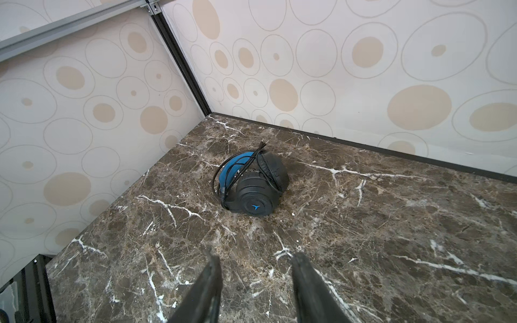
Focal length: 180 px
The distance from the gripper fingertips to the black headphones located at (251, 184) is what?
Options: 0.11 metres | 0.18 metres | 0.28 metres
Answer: 0.28 metres
